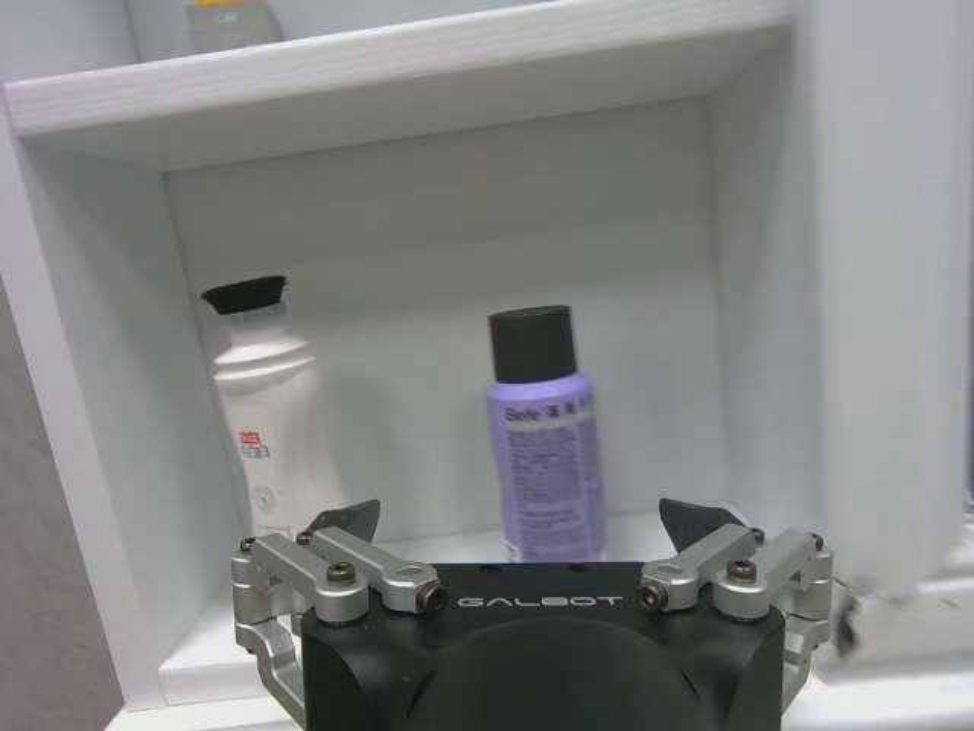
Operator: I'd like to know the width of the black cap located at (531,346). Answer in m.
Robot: Somewhere near 0.031 m.
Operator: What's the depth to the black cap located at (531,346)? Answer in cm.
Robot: 23.3 cm.
